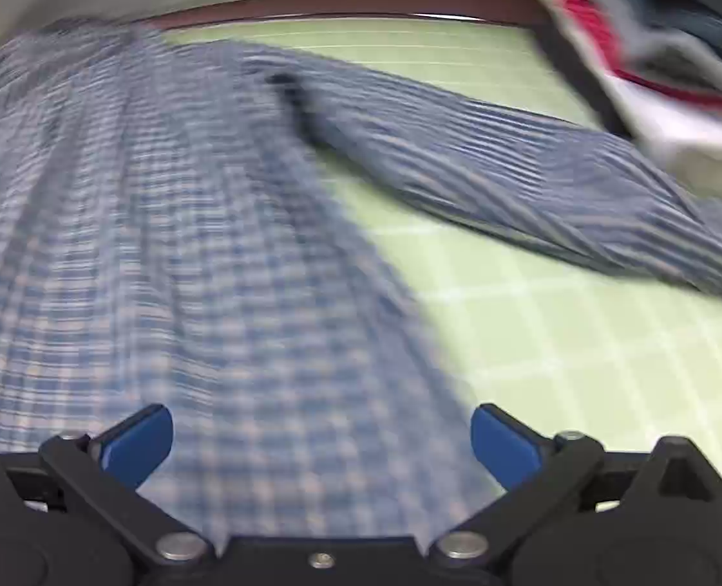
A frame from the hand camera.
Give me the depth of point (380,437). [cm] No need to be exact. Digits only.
18
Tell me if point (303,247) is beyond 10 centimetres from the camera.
Yes
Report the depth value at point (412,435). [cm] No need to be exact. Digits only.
18
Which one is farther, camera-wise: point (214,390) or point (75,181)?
point (75,181)
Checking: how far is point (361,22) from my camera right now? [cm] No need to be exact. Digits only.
49
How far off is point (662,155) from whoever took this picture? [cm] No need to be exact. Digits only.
30
